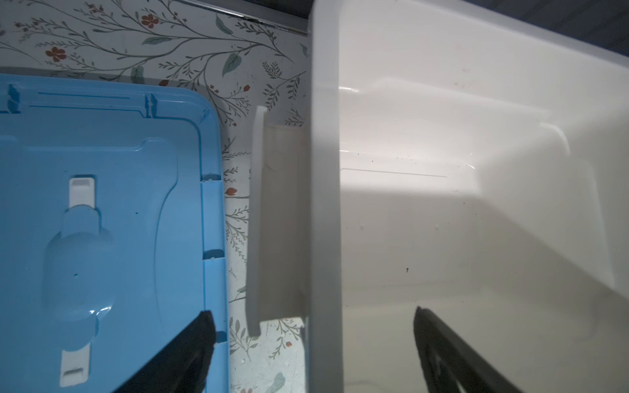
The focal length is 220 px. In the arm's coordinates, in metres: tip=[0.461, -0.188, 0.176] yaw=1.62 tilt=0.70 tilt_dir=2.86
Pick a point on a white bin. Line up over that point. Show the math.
White bin: at (470, 113)
Where the gripper would land: (312, 324)
Gap right in the image: about 0.174 m
Gap up in the image: about 0.147 m
Image right, in the arm's axes = (cos(yaw), sin(yaw)) = (cos(1.62), sin(1.62)) = (-0.049, 0.999)
Image up, in the arm's axes = (-sin(yaw), cos(yaw)) = (-0.999, -0.049)
Move = gap right * image right + gap up * image up = 0.174 * (-0.049, 0.999) + 0.147 * (-0.999, -0.049) = (-0.155, 0.167) m
New position = tip + move = (0.461, -0.188) + (-0.155, 0.167) = (0.306, -0.021) m
Length of the move = sqrt((-0.155)^2 + 0.167^2) = 0.228 m
Lined up already (within 0.02 m)? 0.228 >= 0.02, so no
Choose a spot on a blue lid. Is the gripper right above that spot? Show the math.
Blue lid: at (112, 232)
Where the gripper would land: (312, 324)
Gap right in the image: about -0.153 m
Gap up in the image: about 0.042 m
Image right, in the arm's axes = (cos(yaw), sin(yaw)) = (cos(1.62), sin(1.62)) = (-0.049, 0.999)
Image up, in the arm's axes = (-sin(yaw), cos(yaw)) = (-0.999, -0.049)
Move = gap right * image right + gap up * image up = -0.153 * (-0.049, 0.999) + 0.042 * (-0.999, -0.049) = (-0.034, -0.155) m
New position = tip + move = (0.461, -0.188) + (-0.034, -0.155) = (0.427, -0.343) m
Length of the move = sqrt((-0.034)^2 + (-0.155)^2) = 0.159 m
Lined up (within 0.02 m)? 0.159 >= 0.02, so no
